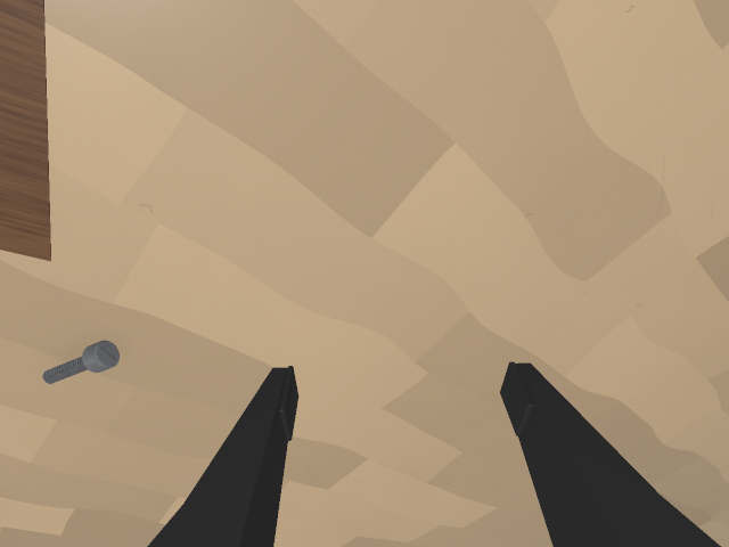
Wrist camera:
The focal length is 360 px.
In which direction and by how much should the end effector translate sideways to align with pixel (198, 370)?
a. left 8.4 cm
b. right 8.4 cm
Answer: a
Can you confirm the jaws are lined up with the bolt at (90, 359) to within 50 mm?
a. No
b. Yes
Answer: a
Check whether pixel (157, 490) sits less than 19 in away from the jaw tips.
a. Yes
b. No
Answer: a
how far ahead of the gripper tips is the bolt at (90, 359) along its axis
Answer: 2.6 cm
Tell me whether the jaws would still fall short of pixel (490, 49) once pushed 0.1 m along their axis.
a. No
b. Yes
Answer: a
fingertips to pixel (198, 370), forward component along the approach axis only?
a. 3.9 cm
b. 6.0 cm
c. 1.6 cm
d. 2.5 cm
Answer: a
